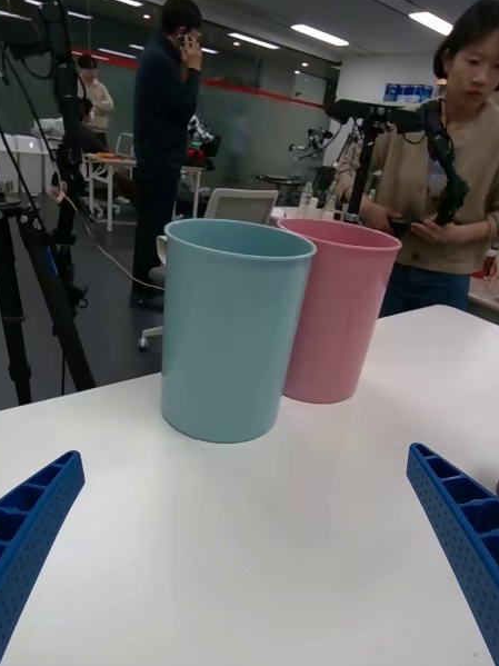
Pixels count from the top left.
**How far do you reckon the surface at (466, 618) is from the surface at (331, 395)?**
0.28 m

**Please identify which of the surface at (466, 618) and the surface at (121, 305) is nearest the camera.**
the surface at (466, 618)

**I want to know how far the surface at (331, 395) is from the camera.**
0.57 m

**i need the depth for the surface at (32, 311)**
2.34 m

